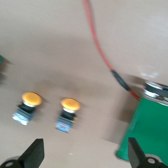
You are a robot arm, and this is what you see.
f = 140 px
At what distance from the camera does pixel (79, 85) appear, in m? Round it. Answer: 0.33 metres.
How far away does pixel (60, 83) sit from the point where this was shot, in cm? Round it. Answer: 34 centimetres.
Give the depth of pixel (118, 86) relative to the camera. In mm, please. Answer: 318 millimetres.
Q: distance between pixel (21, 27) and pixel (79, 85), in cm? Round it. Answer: 17 centimetres.
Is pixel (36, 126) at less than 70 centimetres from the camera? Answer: Yes.
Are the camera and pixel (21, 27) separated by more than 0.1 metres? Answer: Yes.
